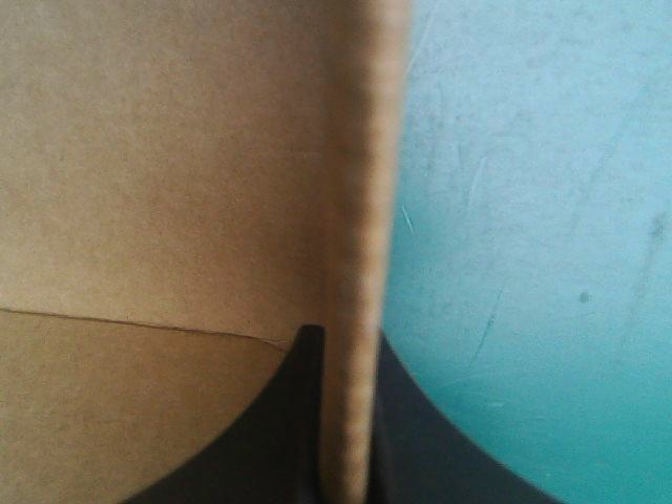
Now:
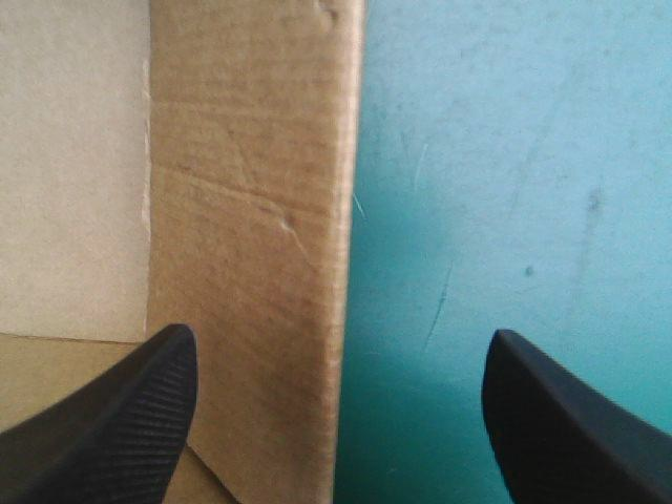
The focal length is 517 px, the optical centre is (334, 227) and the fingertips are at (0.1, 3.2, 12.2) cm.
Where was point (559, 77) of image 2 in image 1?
[630, 93]
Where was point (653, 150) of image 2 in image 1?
out of view
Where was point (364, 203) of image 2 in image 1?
[414, 218]
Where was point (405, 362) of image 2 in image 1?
[448, 386]
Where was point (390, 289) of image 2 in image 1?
[437, 309]
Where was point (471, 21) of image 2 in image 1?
[542, 29]
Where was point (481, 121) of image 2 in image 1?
[544, 136]
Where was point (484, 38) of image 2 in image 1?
[554, 48]
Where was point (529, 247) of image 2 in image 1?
[586, 271]
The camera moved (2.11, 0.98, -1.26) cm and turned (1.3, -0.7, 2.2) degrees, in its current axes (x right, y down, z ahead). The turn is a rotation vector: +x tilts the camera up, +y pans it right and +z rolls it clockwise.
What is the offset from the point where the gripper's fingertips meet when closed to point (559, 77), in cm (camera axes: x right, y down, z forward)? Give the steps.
Match in image 1: (630, 93)
Lens distortion: small
With the camera's turn undone = (630, 93) rotated by (-1.3, 0.7, -2.2) degrees = (632, 93)
Disparity in x = 632 − 559 = 73 px
Pixels from centre = 632 − 334 = 298 px
Depth = (focal length × move right − pixels from centre × move ahead) / disparity = (517 × 2.11 − 298 × (-1.26)) / 73 = (1090.87 − (-375.48)) / 73 = 1466.35 / 73 = 20.1 cm
Right of the camera = (x − centre x) × depth / focal length = (559 − 334) × 20.1 / 517 = 8.7 cm
Down from the camera = (y − centre y) × depth / focal length = (77 − 227) × 20.1 / 517 = -5.8 cm
From the fingertips = (right, down, depth) − fingertips = (8.7, -5.8, 20.1) − (0.1, 3.2, 12.2) = (8.6, -9.0, 7.9) cm
Between the fingers? no
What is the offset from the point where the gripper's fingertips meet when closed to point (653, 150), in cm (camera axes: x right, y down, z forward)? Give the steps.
Match in image 1: out of view, so can't triangulate
Depth ≈ 20.5 cm
Right of the camera ≈ 12.5 cm
Down from the camera ≈ -3.0 cm
From the fingertips = (right, down, depth) − fingertips = (12.5, -3.0, 20.5) − (0.1, 3.2, 12.2) = (12.4, -6.2, 8.3) cm
Between the fingers? no
